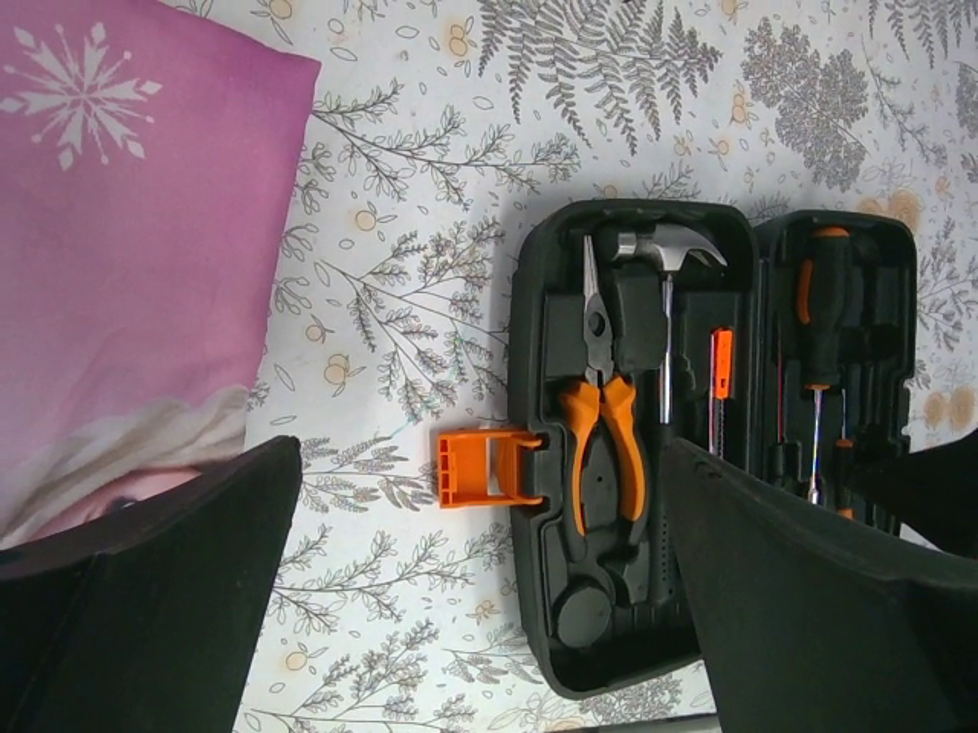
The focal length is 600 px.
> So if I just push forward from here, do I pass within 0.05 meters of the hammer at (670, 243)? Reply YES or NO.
NO
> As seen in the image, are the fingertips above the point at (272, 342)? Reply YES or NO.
NO
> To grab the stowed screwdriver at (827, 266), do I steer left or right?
Right
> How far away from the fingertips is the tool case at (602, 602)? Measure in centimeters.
20.7 centimeters
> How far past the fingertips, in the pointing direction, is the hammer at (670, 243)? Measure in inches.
6.6 inches
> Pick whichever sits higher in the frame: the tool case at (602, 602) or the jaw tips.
The jaw tips
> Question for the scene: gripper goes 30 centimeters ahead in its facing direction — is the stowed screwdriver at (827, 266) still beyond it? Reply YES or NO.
NO
